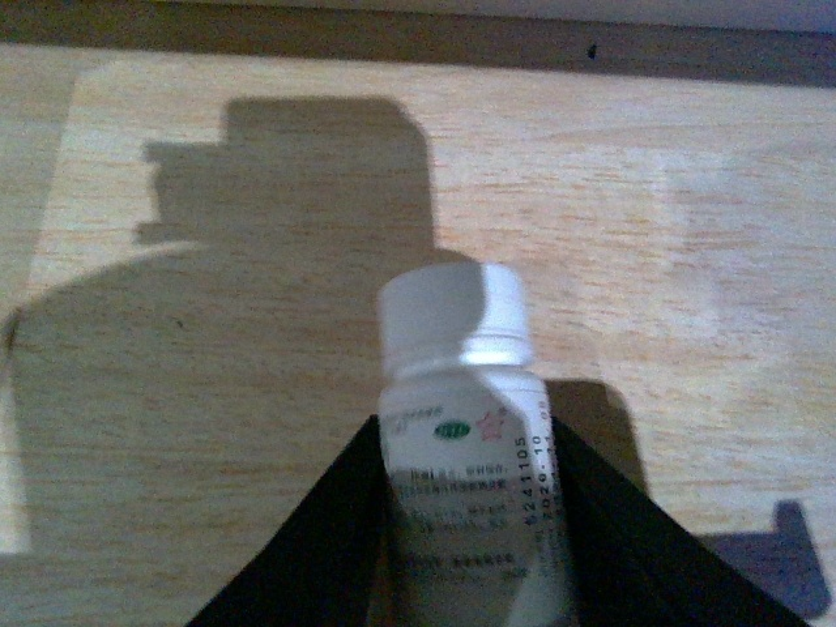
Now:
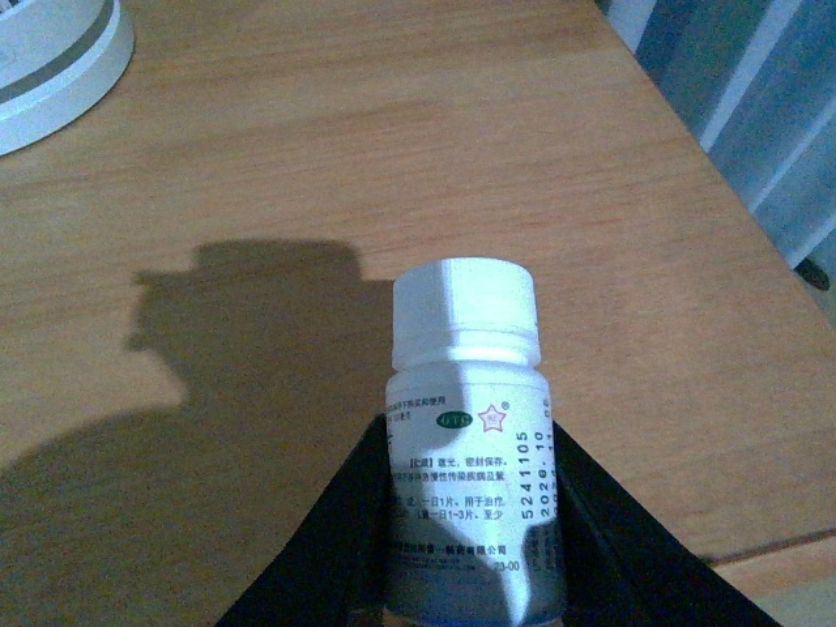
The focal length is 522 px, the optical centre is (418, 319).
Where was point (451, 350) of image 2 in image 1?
moved
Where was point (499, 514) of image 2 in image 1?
moved
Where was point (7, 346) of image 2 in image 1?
out of view
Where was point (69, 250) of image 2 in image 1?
out of view
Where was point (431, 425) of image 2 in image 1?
moved
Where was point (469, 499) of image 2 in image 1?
moved
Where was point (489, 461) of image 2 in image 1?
moved
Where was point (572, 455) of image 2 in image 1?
on the gripper
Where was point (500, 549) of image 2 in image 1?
moved
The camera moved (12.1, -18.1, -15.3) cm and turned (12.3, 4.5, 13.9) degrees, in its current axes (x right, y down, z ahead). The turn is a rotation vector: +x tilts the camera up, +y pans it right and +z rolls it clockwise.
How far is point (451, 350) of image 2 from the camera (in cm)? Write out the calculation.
In image 1: it moved, so can't triangulate
Depth ~ 8.5 cm
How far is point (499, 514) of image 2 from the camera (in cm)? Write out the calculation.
In image 1: it moved, so can't triangulate
Depth ~ 7.5 cm
